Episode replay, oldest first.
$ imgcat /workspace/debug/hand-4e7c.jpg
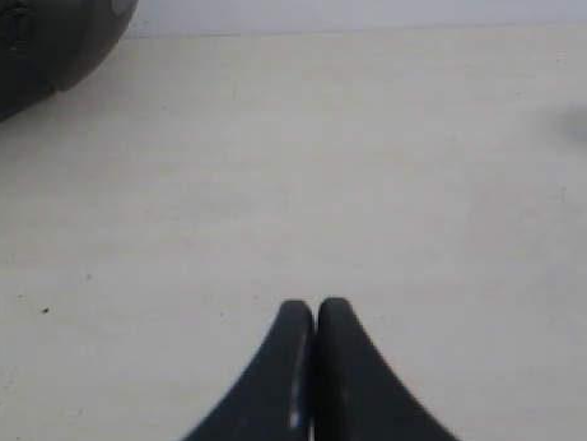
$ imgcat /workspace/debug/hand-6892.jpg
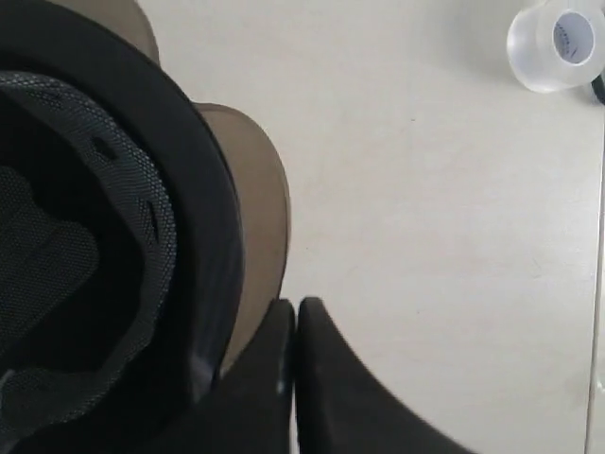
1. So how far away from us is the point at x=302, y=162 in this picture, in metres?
Approximately 0.312 m.
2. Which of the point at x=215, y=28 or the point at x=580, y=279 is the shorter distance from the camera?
The point at x=215, y=28.
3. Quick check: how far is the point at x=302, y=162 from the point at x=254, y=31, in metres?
Approximately 0.089 m.
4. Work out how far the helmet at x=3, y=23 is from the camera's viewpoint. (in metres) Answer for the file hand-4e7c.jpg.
Approximately 0.434 m.
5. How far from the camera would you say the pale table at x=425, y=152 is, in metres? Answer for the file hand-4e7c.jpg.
Approximately 0.468 m.
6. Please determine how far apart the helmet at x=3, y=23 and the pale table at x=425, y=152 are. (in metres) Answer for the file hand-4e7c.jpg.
Approximately 0.312 m.
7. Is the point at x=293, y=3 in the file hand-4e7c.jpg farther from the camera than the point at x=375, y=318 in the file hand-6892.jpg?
Yes.
